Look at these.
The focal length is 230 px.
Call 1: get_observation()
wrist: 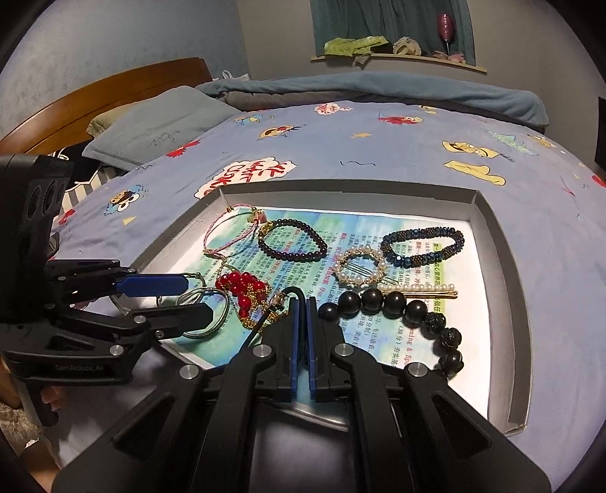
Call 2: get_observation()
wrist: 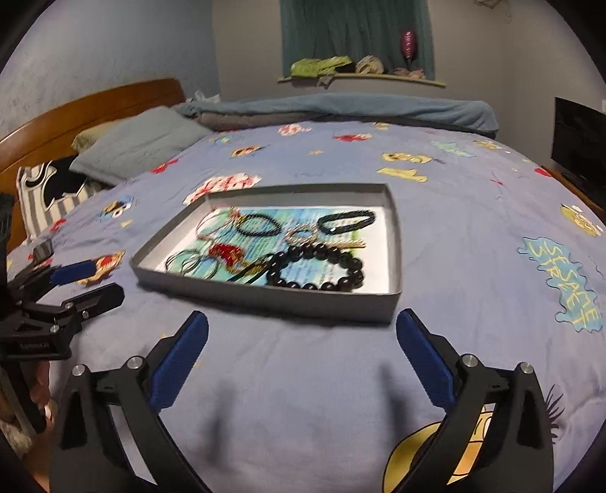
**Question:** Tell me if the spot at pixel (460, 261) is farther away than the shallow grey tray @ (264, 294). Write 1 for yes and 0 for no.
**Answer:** 1

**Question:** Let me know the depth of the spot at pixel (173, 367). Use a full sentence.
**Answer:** From the lens, the spot at pixel (173, 367) is about 6.6 centimeters away.

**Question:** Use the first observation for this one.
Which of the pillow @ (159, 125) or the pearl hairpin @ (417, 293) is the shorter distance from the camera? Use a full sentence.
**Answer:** The nearer to the camera, of the pillow @ (159, 125) and the pearl hairpin @ (417, 293), is the pearl hairpin.

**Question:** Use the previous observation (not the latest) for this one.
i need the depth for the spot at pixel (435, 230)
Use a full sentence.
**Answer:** Measured from the camera, the spot at pixel (435, 230) is 17.7 centimeters away.

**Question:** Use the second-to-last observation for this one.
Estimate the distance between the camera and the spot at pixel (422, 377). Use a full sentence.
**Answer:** The camera sees the spot at pixel (422, 377) at a depth of 6.1 centimeters.

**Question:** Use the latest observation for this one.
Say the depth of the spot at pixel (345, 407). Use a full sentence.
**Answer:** Seen from the camera, the spot at pixel (345, 407) lies at a depth of 11.9 centimeters.

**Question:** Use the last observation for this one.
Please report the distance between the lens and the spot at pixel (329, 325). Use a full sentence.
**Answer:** Looking through the camera, the spot at pixel (329, 325) is about 17.2 centimeters away.

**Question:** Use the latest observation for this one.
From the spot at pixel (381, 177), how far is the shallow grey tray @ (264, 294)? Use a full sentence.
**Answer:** Between the spot at pixel (381, 177) and the shallow grey tray @ (264, 294), the distance is 33.1 centimeters.

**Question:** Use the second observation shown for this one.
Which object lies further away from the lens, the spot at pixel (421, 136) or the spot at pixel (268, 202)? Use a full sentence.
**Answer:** When the spot at pixel (421, 136) and the spot at pixel (268, 202) are compared by camera distance, the farther is the spot at pixel (421, 136).

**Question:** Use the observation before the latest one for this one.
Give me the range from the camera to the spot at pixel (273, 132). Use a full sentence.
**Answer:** The z-distance from the camera to the spot at pixel (273, 132) is 58.1 centimeters.

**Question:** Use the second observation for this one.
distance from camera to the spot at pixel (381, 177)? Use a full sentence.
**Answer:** The z-distance from the camera to the spot at pixel (381, 177) is 39.8 centimeters.

